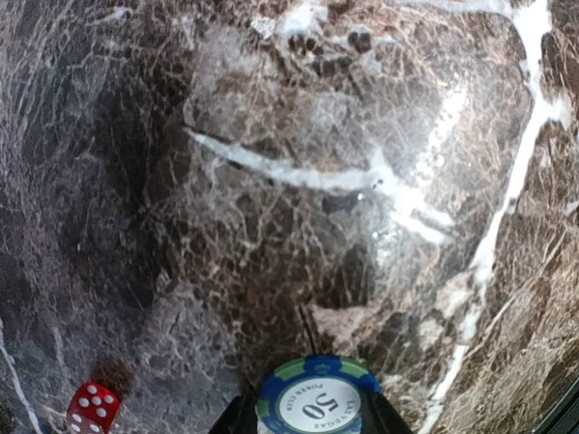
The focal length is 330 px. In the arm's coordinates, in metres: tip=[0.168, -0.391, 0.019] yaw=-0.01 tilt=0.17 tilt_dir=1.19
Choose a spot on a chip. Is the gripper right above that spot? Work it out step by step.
Chip: at (310, 398)
Spot straight below the gripper: (309, 408)
Offset right in the picture ≈ 0.001 m
Offset up in the picture ≈ 0.004 m
Picture right, in the arm's axes = (cos(yaw), sin(yaw)) = (cos(-0.01), sin(-0.01)) = (1.000, -0.010)
Picture up, in the arm's axes = (-sin(yaw), cos(yaw)) = (0.010, 1.000)
Move = offset right × picture right + offset up × picture up = 0.001 × (1.000, -0.010) + 0.004 × (0.010, 1.000) = (0.001, 0.004) m
Goal = tip + move = (0.168, -0.391) + (0.001, 0.004) = (0.169, -0.387) m
Length of the move = √(0.001² + 0.004²) = 0.004 m
Lined up (within 0.02 m)? 0.004 < 0.02, so yes
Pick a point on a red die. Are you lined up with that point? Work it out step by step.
Red die: at (93, 408)
Spot straight below the gripper: (309, 408)
Offset right in the picture ≈ -0.072 m
Offset up in the picture ≈ -0.001 m
Picture right, in the arm's axes = (cos(yaw), sin(yaw)) = (cos(-0.01), sin(-0.01)) = (1.000, -0.010)
Picture up, in the arm's axes = (-sin(yaw), cos(yaw)) = (0.010, 1.000)
Move = offset right × picture right + offset up × picture up = -0.072 × (1.000, -0.010) + (-0.001) × (0.010, 1.000) = (-0.072, 0.000) m
Goal = tip + move = (0.168, -0.391) + (-0.072, 0.000) = (0.096, -0.391) m
Length of the move = √((-0.072)² + 0.000²) = 0.072 m
Lined up (within 0.02 m)? 0.072 ≥ 0.02, so no
